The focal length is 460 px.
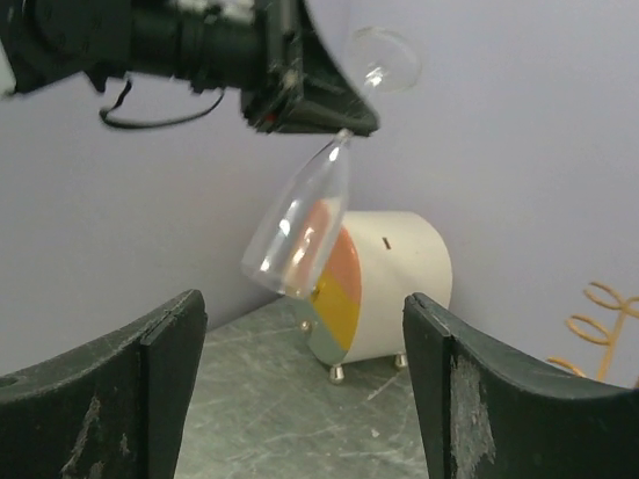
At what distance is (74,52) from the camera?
0.838 ft

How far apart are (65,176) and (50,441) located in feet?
1.809

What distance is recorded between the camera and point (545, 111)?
646 mm

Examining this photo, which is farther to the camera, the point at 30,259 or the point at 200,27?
the point at 30,259

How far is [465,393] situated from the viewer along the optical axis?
0.084m

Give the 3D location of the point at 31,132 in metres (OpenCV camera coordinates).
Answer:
(-0.313, -0.116, 0.493)

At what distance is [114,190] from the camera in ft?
1.948

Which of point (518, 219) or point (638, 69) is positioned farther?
point (518, 219)

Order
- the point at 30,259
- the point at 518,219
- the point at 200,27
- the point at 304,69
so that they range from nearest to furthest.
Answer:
the point at 200,27, the point at 304,69, the point at 30,259, the point at 518,219

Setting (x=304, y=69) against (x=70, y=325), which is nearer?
(x=304, y=69)

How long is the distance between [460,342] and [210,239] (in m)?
0.694

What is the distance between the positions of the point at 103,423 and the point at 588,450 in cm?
7.6

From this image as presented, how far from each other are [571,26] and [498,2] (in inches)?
4.23

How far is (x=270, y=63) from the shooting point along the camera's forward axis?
301mm

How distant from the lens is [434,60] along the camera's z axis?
0.730 metres

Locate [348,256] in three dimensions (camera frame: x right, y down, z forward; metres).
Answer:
(0.041, 0.024, 0.641)

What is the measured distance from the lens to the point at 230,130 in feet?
2.317

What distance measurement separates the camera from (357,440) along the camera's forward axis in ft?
2.086

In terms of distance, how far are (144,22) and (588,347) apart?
0.731m

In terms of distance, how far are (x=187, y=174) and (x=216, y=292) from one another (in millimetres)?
239

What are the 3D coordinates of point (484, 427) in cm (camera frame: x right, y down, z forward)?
(2.7, 3.1, 7.5)

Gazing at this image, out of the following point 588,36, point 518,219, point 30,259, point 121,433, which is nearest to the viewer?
point 121,433

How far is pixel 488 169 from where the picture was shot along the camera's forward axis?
2.362 ft
